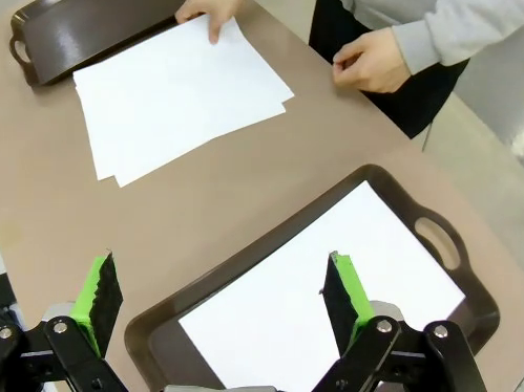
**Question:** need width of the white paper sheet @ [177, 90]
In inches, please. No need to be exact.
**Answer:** roughly 12 in

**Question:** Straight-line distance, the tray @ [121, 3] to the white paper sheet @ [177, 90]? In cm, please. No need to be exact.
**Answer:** roughly 28 cm

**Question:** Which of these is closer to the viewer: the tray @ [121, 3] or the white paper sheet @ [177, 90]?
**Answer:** the white paper sheet

